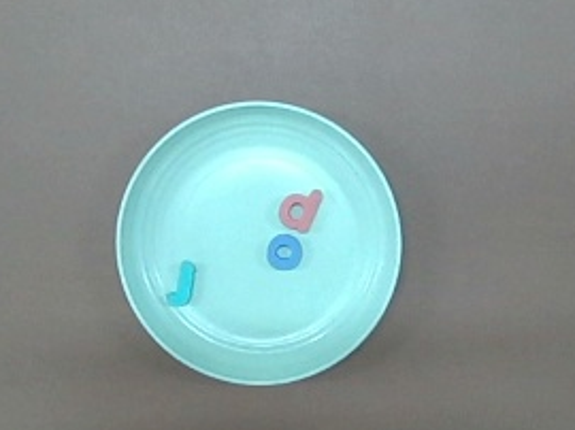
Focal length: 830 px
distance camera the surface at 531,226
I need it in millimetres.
591 mm

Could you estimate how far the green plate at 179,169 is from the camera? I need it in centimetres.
58.1 cm

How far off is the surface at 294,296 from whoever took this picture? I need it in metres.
0.589 m

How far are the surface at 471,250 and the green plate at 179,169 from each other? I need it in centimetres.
21.6 cm

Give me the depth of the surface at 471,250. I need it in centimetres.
59.3 cm

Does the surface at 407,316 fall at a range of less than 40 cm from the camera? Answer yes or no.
no

